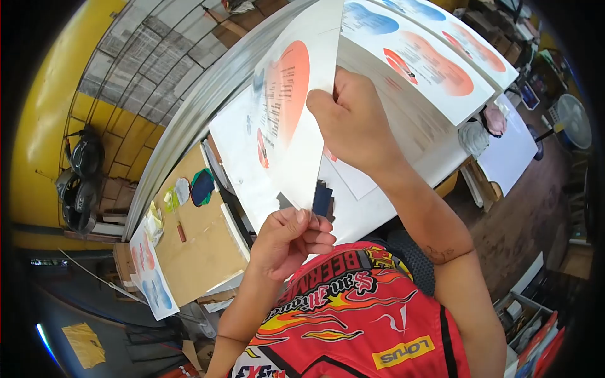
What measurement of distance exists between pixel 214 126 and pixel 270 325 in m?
0.879

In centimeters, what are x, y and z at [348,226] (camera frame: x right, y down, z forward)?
(13.5, 8.8, 60.0)

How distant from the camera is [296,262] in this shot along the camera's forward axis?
266mm

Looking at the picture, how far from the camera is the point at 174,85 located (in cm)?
65.1

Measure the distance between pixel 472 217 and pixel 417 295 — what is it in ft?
4.370

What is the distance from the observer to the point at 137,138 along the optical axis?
2.453ft

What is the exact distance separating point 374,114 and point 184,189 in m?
1.029

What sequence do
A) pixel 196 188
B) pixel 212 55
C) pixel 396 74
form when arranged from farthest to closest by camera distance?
pixel 196 188
pixel 212 55
pixel 396 74

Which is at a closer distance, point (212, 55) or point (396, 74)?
point (396, 74)

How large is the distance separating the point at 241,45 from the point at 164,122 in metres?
0.590

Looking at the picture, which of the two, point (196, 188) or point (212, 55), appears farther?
point (196, 188)

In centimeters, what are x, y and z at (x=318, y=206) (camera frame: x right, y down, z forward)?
(4.3, 2.5, 62.0)

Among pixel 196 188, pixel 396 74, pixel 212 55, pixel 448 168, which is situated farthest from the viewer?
pixel 196 188

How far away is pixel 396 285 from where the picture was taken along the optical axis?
0.236 metres

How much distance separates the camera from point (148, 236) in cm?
96.1

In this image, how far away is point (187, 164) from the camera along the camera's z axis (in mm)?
901

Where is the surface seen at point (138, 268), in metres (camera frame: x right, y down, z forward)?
(-1.304, 0.546, 0.997)

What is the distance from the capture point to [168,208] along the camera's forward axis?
2.977 feet

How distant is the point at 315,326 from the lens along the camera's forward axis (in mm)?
211

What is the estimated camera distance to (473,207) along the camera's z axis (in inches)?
39.99

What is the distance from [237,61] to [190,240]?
35.02 inches

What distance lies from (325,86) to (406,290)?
27.1 cm
